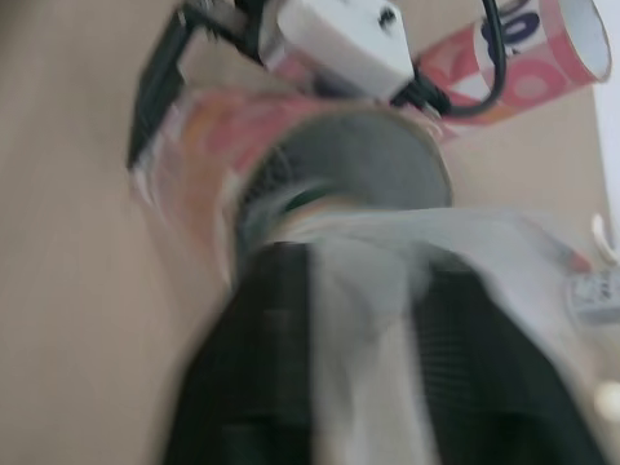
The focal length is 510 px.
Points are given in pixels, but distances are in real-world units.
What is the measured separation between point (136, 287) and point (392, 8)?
166 mm

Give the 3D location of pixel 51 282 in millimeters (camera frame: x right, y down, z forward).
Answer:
(-110, 21, 213)

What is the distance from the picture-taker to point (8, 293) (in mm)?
202

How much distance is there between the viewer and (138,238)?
0.243 meters

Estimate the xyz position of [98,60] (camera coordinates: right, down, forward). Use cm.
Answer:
(-10.2, -8.3, 23.9)

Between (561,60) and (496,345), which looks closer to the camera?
(496,345)

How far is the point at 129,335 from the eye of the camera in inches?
9.19

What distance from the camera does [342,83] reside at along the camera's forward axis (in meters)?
0.163

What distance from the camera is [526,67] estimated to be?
0.296 meters

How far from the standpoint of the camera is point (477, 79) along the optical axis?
0.318 metres

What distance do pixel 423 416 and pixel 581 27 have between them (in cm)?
28.2

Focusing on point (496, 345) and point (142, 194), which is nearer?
point (496, 345)

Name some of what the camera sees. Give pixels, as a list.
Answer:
- white shuttlecock [366,319]

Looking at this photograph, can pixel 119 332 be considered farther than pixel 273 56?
Yes

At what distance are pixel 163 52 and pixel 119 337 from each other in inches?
5.00

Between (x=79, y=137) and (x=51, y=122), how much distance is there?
0.044ft

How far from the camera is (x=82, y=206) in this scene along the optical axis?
0.226 metres

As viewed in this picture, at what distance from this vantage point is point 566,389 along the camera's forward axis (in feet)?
0.216
